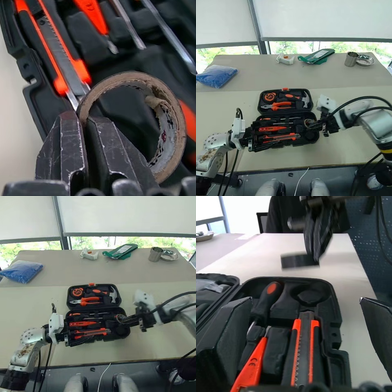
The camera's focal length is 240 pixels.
The camera sees the knife near [52, 37] at a depth of 20.5 centimetres.
The range from the camera to the spot at pixel [126, 102] is 17.3 centimetres.
The real-world distance between the spot at pixel [113, 148] and the knife near [52, 37] is approximately 15.8 centimetres.
Along the depth axis, the spot at pixel [63, 47] lies beyond the spot at pixel [147, 88] by 8.7 centimetres.
The distance between the lens and the spot at pixel [24, 93] is 18.1 centimetres.
The real-world distance between the spot at pixel [72, 178] and the spot at pixel [131, 189] is approximately 1.5 centimetres.
